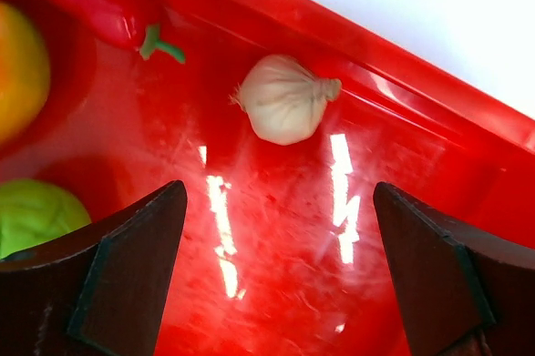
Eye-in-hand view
left or right for the orange tomato at column 22, row 60
Reply in plain English.
Compared with the jaws, the orange tomato at column 22, row 60 is off to the left.
How far off are the gripper fingertips from the green fruit at column 36, row 211? In centimeters, please. No need to be exact. Reply in plain English.
Measured from the fingertips, the green fruit at column 36, row 211 is 12 cm away.
What forward distance along the approach axis separates the fingertips from the orange tomato at column 22, row 60? In centimeters, please. No need to be exact. Reply in plain English.
The fingertips would come level with the orange tomato at column 22, row 60 after a forward move of 6 cm.
